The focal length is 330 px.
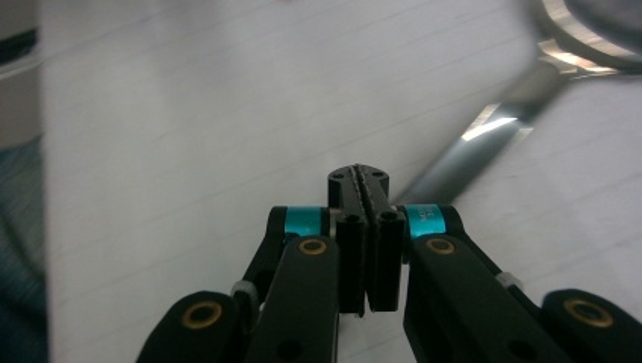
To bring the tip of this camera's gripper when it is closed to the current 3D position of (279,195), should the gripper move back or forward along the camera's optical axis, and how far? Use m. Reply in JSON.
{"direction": "forward", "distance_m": 0.029}

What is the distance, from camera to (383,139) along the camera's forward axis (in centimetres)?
14.5

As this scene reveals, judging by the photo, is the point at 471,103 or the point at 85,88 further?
the point at 85,88

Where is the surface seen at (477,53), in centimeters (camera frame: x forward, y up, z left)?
(15.5, 6.0, -7.4)

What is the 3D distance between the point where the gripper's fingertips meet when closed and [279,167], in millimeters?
46

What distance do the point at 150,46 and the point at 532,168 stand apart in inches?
7.92

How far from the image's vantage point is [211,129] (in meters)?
0.158

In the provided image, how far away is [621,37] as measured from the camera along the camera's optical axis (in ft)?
0.486

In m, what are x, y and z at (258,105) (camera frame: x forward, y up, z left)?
(0.160, 0.037, 0.031)

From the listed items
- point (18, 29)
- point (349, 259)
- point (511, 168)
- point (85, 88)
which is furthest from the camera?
point (18, 29)

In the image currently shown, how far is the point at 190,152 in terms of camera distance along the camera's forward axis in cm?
15.5

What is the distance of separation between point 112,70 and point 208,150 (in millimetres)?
82

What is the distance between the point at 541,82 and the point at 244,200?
141 millimetres

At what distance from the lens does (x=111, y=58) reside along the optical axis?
0.604ft

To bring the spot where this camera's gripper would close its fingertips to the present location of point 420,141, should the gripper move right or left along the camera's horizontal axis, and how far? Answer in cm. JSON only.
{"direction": "right", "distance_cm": 3.4}

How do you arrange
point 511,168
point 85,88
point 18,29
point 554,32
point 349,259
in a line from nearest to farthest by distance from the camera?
point 349,259 < point 511,168 < point 554,32 < point 85,88 < point 18,29

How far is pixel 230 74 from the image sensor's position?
16.9 cm

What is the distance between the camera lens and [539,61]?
5.88 inches

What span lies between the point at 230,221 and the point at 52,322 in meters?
0.084

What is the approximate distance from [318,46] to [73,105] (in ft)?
0.443

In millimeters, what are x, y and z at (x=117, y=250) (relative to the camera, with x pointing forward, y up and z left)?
(142, -30, 89)

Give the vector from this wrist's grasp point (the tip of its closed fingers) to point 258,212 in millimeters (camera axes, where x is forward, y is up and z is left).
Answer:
(28, -7, 36)

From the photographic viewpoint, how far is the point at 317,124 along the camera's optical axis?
5.98 inches

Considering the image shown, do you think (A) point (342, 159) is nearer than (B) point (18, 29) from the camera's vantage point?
Yes

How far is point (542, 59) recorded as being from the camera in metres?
0.150

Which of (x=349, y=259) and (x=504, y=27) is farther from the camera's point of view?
(x=504, y=27)
